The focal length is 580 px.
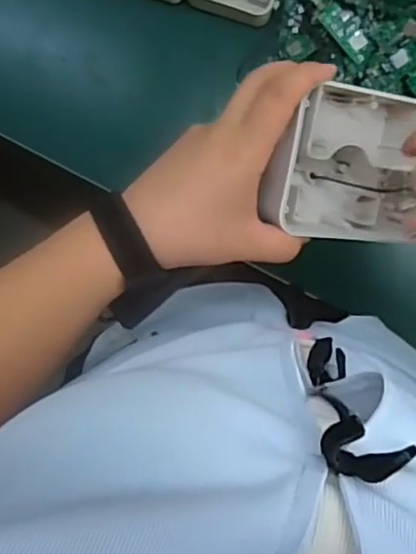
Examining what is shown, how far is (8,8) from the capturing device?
0.624 meters

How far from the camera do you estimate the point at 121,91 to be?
648 mm

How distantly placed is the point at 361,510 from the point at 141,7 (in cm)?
57.0

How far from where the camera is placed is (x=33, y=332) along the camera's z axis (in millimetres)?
349

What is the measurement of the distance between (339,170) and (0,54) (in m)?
0.441

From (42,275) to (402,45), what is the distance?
40.8 cm

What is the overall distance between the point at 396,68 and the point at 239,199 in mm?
290

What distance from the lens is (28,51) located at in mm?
631

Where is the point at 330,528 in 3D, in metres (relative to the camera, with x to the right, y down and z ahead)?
(0.042, 0.085, 0.211)

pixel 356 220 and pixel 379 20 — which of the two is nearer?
pixel 356 220

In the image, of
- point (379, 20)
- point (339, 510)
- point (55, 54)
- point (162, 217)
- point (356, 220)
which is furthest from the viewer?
point (55, 54)

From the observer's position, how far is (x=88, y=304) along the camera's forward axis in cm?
35.0

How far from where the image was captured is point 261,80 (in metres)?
0.349

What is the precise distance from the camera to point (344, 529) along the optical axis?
21.1 centimetres

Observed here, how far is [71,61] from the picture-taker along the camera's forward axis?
2.079 ft

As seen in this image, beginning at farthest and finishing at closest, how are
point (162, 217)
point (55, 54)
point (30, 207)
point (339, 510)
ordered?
point (30, 207) → point (55, 54) → point (162, 217) → point (339, 510)

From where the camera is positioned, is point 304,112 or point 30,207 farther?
point 30,207

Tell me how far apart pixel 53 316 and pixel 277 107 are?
18.2 cm

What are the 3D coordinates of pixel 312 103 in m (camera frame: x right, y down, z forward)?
(0.063, -0.106, 0.347)

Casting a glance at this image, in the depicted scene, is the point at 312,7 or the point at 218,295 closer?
the point at 218,295

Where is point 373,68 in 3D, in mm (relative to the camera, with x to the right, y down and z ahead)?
(163, -206, 557)

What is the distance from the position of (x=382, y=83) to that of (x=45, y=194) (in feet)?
3.084

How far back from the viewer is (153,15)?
2.035 ft
